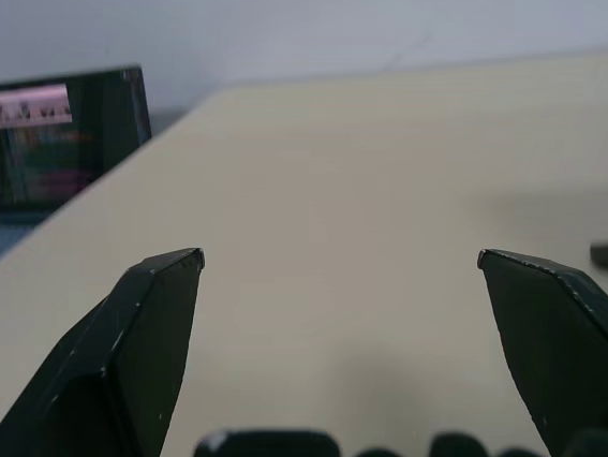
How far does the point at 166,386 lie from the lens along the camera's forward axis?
0.08 meters

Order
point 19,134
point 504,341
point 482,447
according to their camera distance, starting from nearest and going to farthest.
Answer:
point 482,447, point 504,341, point 19,134

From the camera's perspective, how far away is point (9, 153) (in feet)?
2.29

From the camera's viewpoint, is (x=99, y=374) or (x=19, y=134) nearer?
(x=99, y=374)

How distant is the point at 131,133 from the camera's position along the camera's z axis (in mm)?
629

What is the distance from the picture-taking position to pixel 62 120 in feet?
2.18

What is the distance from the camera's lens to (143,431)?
0.07 m

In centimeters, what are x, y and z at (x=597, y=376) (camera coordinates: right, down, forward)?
(4.6, 2.3, 6.4)

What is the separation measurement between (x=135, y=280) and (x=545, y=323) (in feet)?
0.24

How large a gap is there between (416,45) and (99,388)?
70.2 cm

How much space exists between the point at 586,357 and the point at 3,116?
2.794 feet

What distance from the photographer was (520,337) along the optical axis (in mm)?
85

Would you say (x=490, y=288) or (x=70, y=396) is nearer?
(x=70, y=396)

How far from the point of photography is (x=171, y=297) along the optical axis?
0.08m

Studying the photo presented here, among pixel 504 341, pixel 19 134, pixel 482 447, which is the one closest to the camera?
pixel 482 447

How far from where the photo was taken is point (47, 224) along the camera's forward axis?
34.0 cm

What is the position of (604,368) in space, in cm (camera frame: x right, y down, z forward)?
(4.6, 2.1, 6.3)

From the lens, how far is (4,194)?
0.71m

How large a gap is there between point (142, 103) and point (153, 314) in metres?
0.64

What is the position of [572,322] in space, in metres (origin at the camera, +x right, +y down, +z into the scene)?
(0.045, 0.016, 0.070)

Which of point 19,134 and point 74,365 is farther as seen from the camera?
point 19,134
